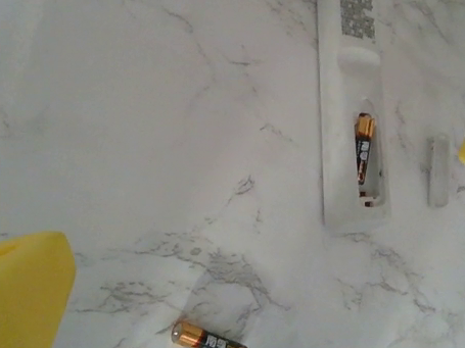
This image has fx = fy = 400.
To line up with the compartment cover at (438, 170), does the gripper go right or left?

right

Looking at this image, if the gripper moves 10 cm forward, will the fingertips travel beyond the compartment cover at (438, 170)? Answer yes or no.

no

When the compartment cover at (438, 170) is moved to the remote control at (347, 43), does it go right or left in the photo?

left

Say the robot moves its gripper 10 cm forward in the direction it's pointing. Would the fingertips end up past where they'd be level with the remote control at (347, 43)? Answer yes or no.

no

